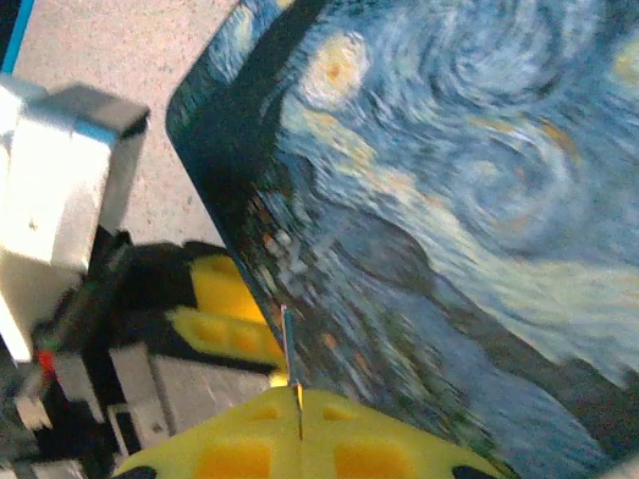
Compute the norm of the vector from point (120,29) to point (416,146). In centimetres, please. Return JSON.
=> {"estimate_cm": 36.2}
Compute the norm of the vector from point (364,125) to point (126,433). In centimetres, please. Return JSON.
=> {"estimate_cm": 11.5}
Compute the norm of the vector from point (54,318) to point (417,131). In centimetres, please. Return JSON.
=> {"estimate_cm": 12.1}
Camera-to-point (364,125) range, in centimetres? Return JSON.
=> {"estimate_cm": 12.5}
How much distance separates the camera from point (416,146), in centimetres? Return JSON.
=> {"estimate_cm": 11.7}
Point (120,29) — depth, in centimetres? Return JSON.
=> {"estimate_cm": 38.6}
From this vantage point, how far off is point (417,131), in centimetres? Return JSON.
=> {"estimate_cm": 11.7}
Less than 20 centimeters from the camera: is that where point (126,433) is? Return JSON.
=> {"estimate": true}
